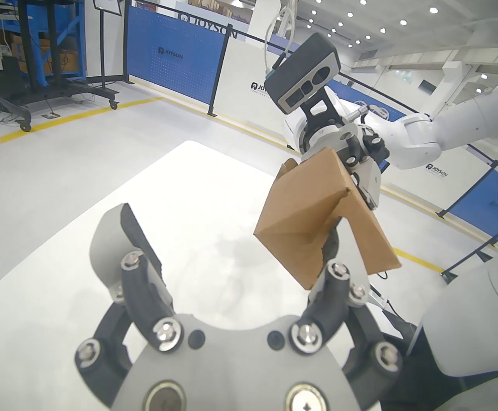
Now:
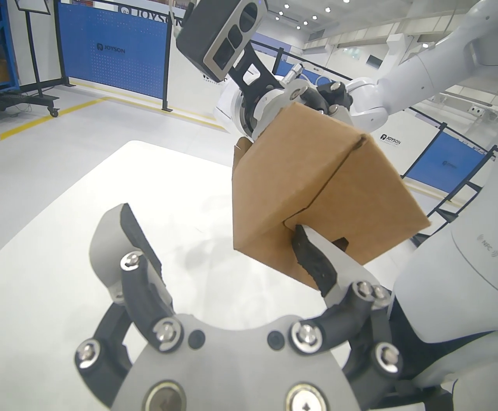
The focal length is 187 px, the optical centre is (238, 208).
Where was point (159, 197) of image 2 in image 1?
[209, 194]
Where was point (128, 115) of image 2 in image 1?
[177, 116]
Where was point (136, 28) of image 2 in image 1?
[195, 37]
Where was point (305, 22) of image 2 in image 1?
[357, 41]
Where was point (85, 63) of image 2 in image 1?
[145, 64]
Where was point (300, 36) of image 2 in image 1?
[351, 54]
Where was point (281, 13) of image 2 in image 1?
[333, 30]
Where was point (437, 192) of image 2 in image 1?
[480, 234]
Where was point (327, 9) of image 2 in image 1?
[382, 30]
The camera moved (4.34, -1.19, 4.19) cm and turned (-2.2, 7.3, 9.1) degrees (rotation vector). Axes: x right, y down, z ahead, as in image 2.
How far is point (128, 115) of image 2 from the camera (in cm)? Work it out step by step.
In image 1: (177, 116)
Lens distortion: small
With the camera's turn undone = (177, 116) rotated by (2.2, -7.3, -9.1) degrees = (132, 115)
Shift in x = 132 - 128 = 4 px, too small to triangulate
Depth by eye ≈ 231.5 cm
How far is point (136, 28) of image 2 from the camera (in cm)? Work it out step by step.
In image 1: (195, 37)
Lens distortion: too large to triangulate
Depth by eye ≈ 220.6 cm
